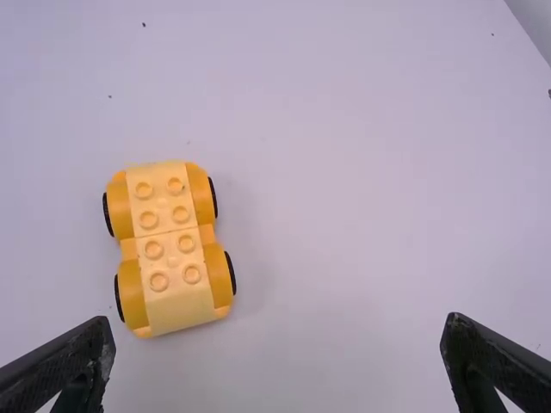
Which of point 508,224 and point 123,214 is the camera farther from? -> point 508,224
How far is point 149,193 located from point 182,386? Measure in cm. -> ~11 cm
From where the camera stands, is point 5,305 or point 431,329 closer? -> point 5,305
